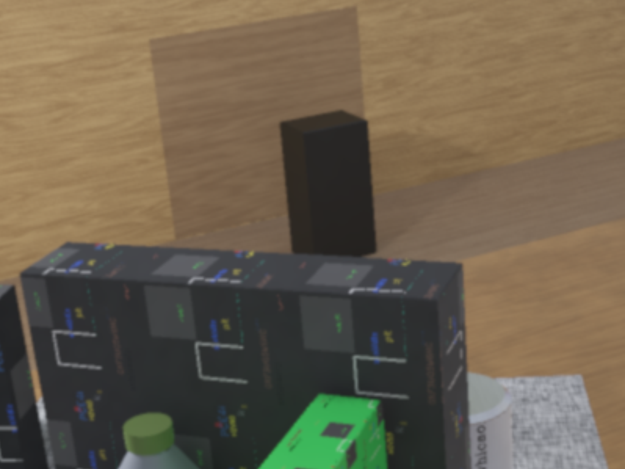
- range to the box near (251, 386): 29in
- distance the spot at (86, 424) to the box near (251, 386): 5in
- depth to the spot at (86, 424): 32in
